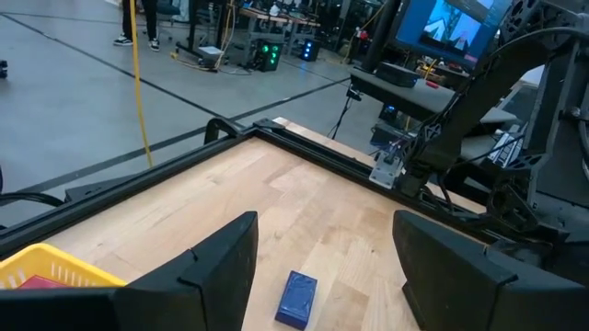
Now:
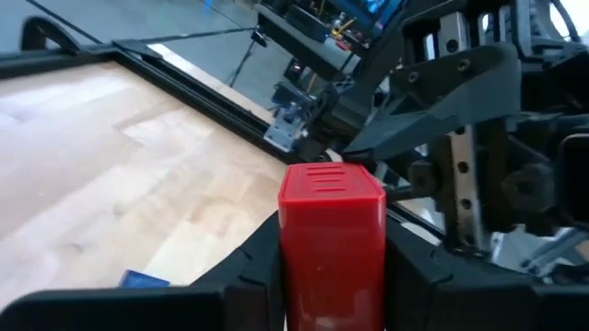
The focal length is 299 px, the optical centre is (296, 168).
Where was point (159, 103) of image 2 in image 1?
[288, 161]
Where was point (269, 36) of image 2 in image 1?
[362, 91]
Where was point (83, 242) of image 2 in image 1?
[262, 254]
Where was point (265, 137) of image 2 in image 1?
[370, 178]
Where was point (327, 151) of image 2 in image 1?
[426, 184]
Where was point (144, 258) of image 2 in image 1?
[297, 266]
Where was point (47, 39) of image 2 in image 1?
[219, 131]
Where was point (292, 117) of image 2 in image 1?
[391, 158]
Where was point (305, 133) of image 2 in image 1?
[403, 171]
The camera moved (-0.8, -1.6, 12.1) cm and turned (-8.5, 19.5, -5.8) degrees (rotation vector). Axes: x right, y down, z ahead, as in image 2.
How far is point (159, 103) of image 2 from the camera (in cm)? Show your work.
In image 1: (288, 161)
Lens distortion: small
With the camera's turn undone = (288, 161) rotated by (8.5, -19.5, 5.8) degrees = (183, 107)
Shift in x = 183 - 159 = 24 px
Pixels from centre = 183 - 296 = -113 px
Depth = (focal length * move right - pixels from centre * move ahead) / shift = (299 * (-0.8) - (-113) * 12.1) / 24 = (-239.2 - (-1367.3)) / 24 = 1128.1 / 24 = 47.0 cm
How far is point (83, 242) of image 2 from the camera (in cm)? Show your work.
In image 1: (262, 254)
Lens distortion: small
With the camera's turn undone = (262, 254) rotated by (8.5, -19.5, 5.8) degrees = (146, 204)
Shift in x = 146 - 83 = 63 px
Pixels from centre = 146 - 296 = -150 px
Depth = (focal length * move right - pixels from centre * move ahead) / shift = (299 * (-0.8) - (-150) * 12.1) / 63 = (-239.2 - (-1815)) / 63 = 1575.8 / 63 = 25.0 cm
